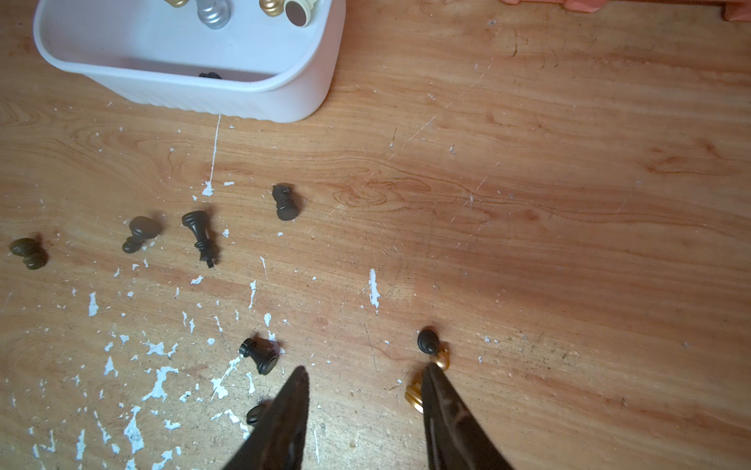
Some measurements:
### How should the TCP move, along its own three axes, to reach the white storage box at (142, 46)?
left by 24.0 centimeters, up by 12.5 centimeters, forward by 26.4 centimeters

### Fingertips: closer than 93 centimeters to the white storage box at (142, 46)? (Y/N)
Y

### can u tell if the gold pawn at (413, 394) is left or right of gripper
right

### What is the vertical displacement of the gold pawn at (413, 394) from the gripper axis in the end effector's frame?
down by 9.2 centimeters

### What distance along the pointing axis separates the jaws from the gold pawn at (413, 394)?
5.5 centimeters

